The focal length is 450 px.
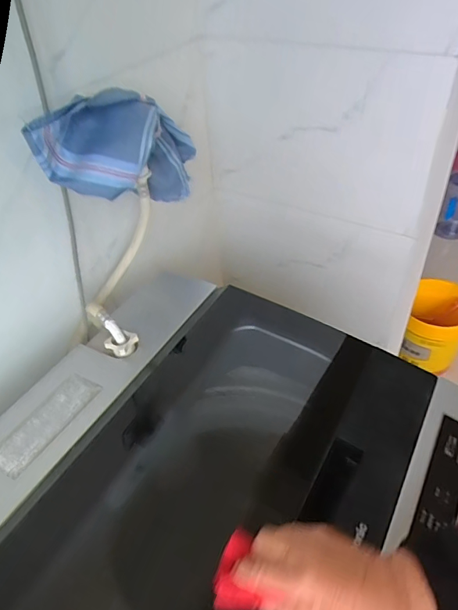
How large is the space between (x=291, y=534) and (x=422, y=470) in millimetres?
198

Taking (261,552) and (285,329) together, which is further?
(285,329)

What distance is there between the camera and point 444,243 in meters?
2.362

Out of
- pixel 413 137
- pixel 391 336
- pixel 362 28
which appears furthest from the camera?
pixel 391 336

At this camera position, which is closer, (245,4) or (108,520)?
(245,4)

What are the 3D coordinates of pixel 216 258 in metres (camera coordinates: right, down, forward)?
(-0.033, -0.123, 1.182)

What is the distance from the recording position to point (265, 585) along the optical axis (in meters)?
0.384

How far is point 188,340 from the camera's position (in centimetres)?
91.8

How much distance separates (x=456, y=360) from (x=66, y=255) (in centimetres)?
138.5

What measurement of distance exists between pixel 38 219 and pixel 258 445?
1.999 feet

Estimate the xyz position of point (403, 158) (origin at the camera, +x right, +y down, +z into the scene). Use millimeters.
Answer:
(330, -276, 851)

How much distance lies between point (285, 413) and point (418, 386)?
0.234m

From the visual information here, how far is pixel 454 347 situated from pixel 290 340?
1.111 metres

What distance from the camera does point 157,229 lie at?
47.69 inches

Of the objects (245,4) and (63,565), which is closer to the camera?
(245,4)

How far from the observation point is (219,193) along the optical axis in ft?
3.428

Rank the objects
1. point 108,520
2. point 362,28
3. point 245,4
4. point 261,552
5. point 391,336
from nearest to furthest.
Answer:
point 261,552
point 362,28
point 245,4
point 108,520
point 391,336

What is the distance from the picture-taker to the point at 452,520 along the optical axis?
0.483 m

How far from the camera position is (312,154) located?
2.924ft

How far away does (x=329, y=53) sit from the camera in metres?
0.695

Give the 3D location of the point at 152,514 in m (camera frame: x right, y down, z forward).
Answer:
(-0.159, 0.437, 0.939)

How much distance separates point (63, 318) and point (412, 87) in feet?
2.184

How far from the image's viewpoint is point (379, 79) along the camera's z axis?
2.308 feet
